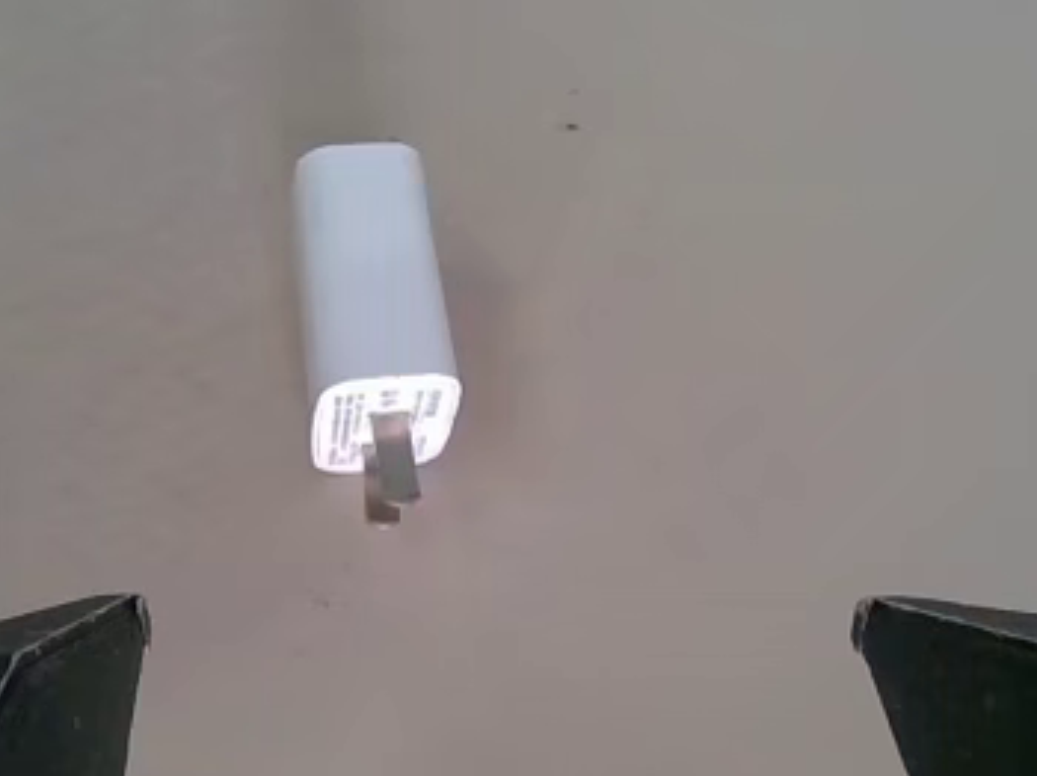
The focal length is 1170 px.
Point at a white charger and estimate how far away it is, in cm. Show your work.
Position in the image: (383, 380)
Edge pixels: (307, 338), (448, 328)
Size in the image = √((448 − 307)² + (338 − 328)²) = 141 px
Physical size ≈ 2.4 cm
Depth = focal length × physical size / size in the image = 1170 × 2.4 / 141 = 19.9 cm
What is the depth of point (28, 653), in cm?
7.9
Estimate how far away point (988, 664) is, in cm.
8.4
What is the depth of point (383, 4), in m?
0.26
